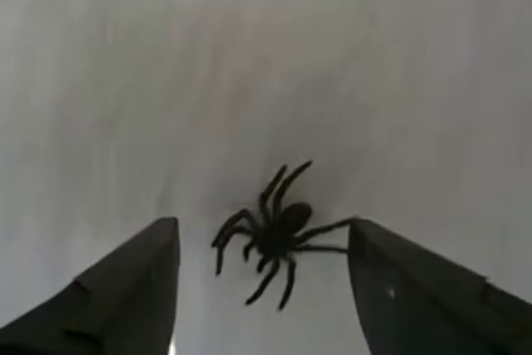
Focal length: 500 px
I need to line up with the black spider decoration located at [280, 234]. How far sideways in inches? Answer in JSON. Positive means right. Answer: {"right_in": 0.2}
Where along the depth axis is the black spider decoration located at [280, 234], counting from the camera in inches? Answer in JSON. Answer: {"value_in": 4.7}
